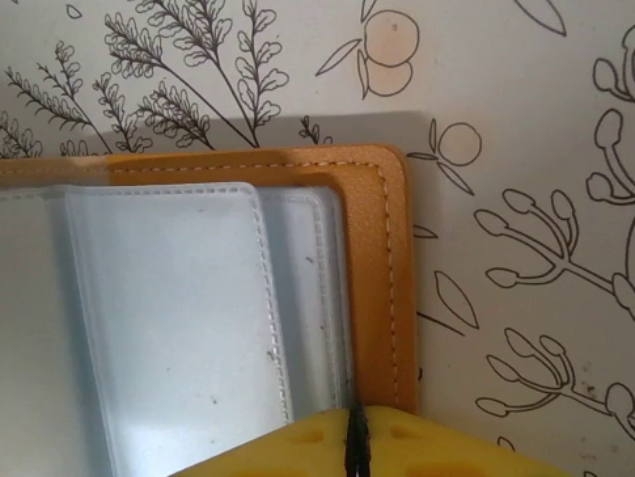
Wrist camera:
Prompt: Tell me if the spot at x=517, y=232 is beyond 5 cm from the camera.
Response: yes

Prompt: Tell me if the spot at x=80, y=79 is beyond 5 cm from the camera.
Response: yes

Prompt: Tell me if the spot at x=269, y=171 is beyond 4.5 cm from the camera.
Response: yes

Prompt: Tell me if the spot at x=41, y=393 is beyond 7.6 cm from the camera.
Response: yes

Prompt: Tell me if the spot at x=584, y=182 is beyond 5 cm from the camera.
Response: yes

